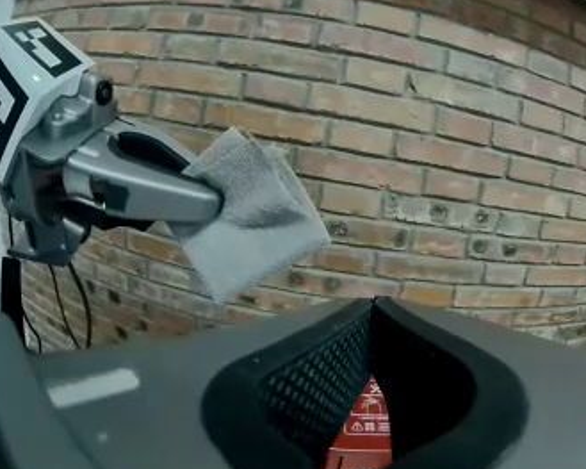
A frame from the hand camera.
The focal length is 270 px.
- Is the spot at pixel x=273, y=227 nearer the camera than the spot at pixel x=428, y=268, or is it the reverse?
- the spot at pixel x=273, y=227
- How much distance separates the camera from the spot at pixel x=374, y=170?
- approximately 0.465 m
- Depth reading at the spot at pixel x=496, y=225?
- approximately 0.451 m
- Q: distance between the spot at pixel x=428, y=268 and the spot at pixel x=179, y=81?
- approximately 0.626 m
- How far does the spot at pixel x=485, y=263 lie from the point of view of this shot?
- approximately 0.484 m
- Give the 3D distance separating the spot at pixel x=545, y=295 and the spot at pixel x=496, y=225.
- approximately 0.265 m
